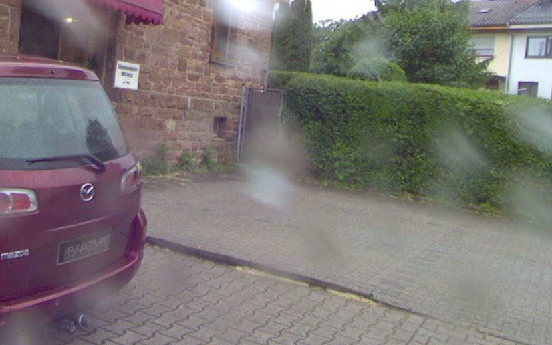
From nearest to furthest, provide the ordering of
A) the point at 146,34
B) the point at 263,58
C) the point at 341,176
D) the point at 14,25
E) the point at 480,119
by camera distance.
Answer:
1. the point at 14,25
2. the point at 146,34
3. the point at 480,119
4. the point at 341,176
5. the point at 263,58

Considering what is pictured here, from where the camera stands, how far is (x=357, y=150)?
12998 millimetres

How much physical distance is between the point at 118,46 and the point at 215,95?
3374 mm

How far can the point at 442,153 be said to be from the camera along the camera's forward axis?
12.4m

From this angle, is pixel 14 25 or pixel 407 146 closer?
pixel 14 25

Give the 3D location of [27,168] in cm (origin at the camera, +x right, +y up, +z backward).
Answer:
(-115, 2, -295)

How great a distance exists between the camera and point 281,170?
13630mm

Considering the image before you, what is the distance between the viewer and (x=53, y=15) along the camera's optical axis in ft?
29.6

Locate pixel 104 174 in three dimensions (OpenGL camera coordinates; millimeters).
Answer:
(-891, -9, -3362)

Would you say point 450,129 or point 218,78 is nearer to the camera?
point 450,129

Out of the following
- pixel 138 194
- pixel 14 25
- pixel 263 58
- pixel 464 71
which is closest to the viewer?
pixel 138 194

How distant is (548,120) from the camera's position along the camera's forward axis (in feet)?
38.6

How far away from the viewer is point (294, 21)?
129ft

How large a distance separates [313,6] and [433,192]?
94.9 feet

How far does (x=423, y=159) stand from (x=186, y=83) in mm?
4588

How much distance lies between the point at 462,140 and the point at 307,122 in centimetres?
295

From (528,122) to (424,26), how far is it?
7.45 metres

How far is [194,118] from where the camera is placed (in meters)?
12.4

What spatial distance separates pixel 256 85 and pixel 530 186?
612 cm

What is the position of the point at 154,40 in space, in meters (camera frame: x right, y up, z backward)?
(-2.10, 2.18, -11.04)

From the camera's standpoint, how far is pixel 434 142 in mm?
12404

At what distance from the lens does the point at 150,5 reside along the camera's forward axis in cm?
945
